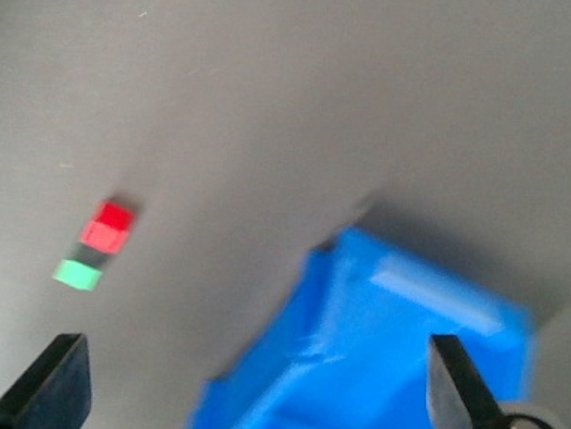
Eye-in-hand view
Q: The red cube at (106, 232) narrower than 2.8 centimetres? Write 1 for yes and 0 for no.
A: 0
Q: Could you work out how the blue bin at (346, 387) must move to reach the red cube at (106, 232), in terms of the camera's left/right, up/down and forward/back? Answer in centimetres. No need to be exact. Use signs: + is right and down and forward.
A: -24, -19, -11
